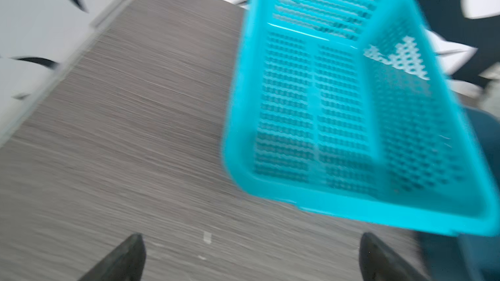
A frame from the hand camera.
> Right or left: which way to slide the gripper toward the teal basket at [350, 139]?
right
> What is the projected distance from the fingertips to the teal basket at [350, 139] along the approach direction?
around 8.6 inches
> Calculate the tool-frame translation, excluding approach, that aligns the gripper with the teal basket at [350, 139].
right 6.0 inches; down 3.2 inches
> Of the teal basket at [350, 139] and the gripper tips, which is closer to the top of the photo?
the teal basket at [350, 139]
